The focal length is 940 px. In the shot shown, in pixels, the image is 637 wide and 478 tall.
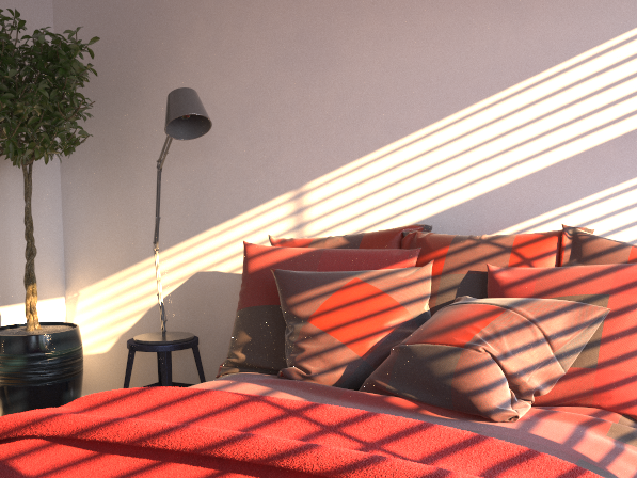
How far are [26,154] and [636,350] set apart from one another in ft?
9.03

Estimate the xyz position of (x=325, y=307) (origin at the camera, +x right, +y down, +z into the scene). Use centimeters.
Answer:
(3, 25, 339)

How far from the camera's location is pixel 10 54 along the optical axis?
4.29 meters

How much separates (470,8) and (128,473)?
2456 millimetres

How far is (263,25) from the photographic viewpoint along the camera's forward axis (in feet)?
14.5

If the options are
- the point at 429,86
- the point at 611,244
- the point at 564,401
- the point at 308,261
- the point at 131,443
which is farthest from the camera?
the point at 429,86

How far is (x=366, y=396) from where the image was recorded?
300 centimetres

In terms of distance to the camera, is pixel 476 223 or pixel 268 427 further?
pixel 476 223

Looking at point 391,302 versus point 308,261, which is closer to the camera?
point 391,302

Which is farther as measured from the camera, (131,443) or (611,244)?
(611,244)

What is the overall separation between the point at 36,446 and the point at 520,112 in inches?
90.7

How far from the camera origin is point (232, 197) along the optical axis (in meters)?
4.57

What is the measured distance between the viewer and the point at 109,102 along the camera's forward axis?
4.93 m

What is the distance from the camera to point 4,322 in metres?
4.83

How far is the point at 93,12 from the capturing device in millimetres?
4941

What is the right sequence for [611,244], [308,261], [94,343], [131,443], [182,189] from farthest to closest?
[94,343] > [182,189] > [308,261] > [611,244] > [131,443]

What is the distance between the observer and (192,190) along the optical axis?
4687 millimetres

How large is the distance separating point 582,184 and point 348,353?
120cm

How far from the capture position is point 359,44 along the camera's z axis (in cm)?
416

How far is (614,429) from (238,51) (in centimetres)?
261

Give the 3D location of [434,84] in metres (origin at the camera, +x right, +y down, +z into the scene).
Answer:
(0.49, -0.65, 3.99)

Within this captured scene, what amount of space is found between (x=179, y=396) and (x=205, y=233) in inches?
80.4

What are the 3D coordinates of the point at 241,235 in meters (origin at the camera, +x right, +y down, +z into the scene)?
(-0.37, -0.02, 4.56)
